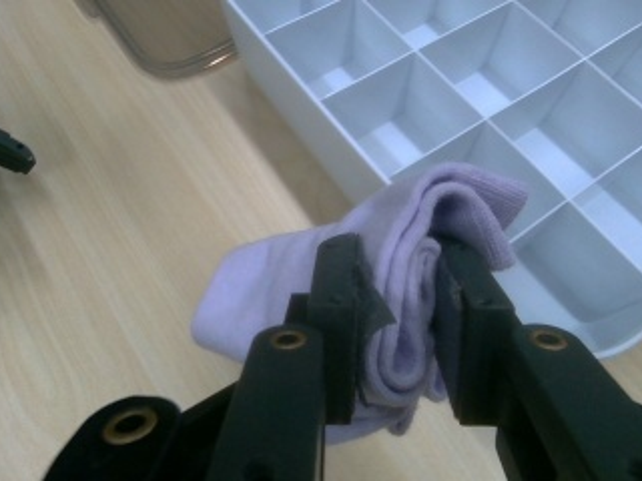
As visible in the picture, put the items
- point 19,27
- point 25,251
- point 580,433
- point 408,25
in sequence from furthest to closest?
1. point 19,27
2. point 408,25
3. point 25,251
4. point 580,433

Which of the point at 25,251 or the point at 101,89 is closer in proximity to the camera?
the point at 25,251

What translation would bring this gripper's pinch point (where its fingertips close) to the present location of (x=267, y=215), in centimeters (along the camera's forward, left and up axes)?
(16.7, 5.0, 2.2)

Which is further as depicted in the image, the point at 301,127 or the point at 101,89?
the point at 101,89

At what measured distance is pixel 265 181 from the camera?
11.36 inches

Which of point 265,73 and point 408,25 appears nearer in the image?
point 265,73

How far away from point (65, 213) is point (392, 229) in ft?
0.877

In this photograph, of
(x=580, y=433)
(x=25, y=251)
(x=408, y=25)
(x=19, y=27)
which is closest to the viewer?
(x=580, y=433)

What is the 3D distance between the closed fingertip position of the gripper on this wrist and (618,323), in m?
0.146

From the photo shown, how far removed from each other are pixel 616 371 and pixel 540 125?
0.164m

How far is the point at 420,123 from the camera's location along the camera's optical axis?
0.952 feet

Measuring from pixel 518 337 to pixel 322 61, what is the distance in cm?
28.1

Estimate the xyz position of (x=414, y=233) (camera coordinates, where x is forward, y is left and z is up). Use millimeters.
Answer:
(88, -19, 1)

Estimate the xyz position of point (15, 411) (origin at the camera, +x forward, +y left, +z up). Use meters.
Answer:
(0.242, 0.162, -0.091)

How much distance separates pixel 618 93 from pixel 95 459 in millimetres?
289

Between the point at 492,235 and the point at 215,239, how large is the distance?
208mm

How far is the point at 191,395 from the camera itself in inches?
9.42

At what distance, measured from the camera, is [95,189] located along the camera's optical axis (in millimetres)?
294

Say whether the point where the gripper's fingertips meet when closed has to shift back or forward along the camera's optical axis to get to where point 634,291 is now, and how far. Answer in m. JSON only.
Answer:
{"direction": "forward", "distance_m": 0.088}

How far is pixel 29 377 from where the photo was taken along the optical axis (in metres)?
0.248

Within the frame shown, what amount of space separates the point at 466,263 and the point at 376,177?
11.7 cm

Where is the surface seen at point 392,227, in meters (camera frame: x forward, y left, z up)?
(0.088, -0.015, 0.003)

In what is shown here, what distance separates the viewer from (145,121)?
313 millimetres

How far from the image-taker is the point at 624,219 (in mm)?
260

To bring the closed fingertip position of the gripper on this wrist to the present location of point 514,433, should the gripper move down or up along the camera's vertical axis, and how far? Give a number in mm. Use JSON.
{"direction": "down", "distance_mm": 24}

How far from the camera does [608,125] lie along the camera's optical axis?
0.252 m

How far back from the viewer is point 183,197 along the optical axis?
0.288 m
